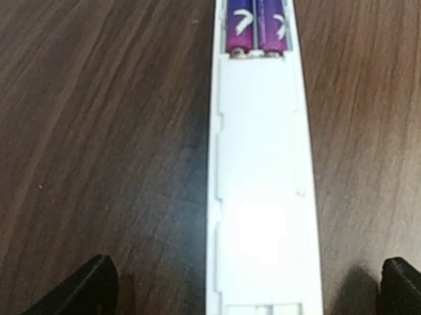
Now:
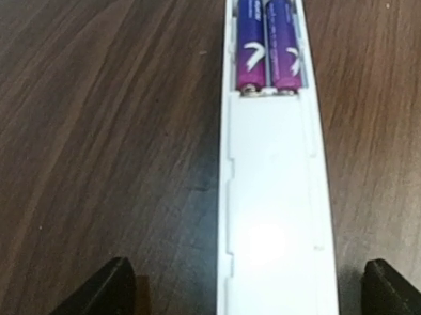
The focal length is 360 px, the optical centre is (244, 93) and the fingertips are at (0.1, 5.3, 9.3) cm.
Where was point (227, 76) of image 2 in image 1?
[217, 40]
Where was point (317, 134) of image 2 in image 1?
[300, 91]
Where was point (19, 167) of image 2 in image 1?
[20, 131]
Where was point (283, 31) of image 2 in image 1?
[270, 0]
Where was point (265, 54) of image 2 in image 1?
[253, 21]
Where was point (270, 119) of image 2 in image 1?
[258, 78]
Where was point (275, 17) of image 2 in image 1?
out of view
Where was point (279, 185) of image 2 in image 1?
[265, 137]
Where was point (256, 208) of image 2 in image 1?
[243, 157]
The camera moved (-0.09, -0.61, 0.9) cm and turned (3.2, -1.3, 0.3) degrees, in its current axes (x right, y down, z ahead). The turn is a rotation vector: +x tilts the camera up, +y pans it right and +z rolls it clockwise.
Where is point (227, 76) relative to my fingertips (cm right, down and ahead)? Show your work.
Match in image 1: (217, 40)
Lens distortion: too large to triangulate
Estimated depth ≈ 11.6 cm
Right of the camera = (x - centre x) * depth / focal length = (227 - 244) * 11.6 / 360 = -0.5 cm
Down from the camera = (y - centre y) * depth / focal length = (76 - 93) * 11.6 / 360 = -0.5 cm
Offset = (right, down, depth) - fingertips = (-0.5, -0.5, 11.6) - (0.1, 5.3, 9.3) = (-0.6, -5.8, 2.3) cm
Between the fingers? no
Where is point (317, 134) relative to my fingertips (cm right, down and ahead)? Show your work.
Match in image 1: (300, 91)
Lens distortion: small
Without the rotation = (300, 91) rotated by (-3.2, 1.3, -0.3) degrees = (309, 111)
Disparity in y = 111 - 134 = -23 px
Pixels from centre = 111 - 93 = 18 px
Depth = (focal length * move down - pixels from centre * move ahead) / disparity = (360 * (-0.61) - 18 * 0.9) / (-23) = (-219.6 - 16.2) / (-23) = -235.8 / (-23) = 10.3 cm
Right of the camera = (x - centre x) * depth / focal length = (317 - 244) * 10.3 / 360 = 2.1 cm
Down from the camera = (y - centre y) * depth / focal length = (134 - 93) * 10.3 / 360 = 1.2 cm
Offset = (right, down, depth) - fingertips = (2.1, 1.2, 10.3) - (0.1, 5.3, 9.3) = (2.0, -4.1, 1.0) cm
Between the fingers? no
